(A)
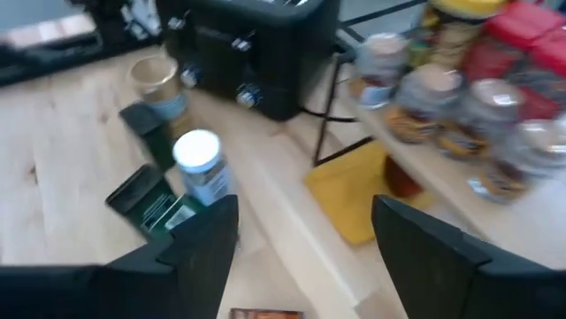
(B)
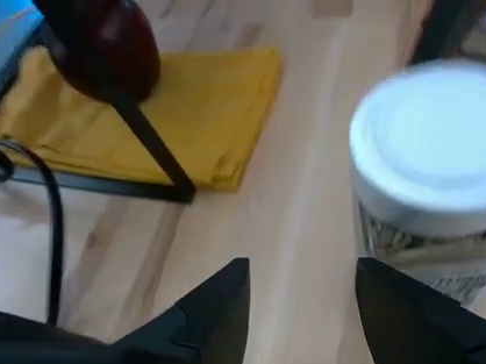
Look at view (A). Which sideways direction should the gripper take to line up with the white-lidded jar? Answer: left
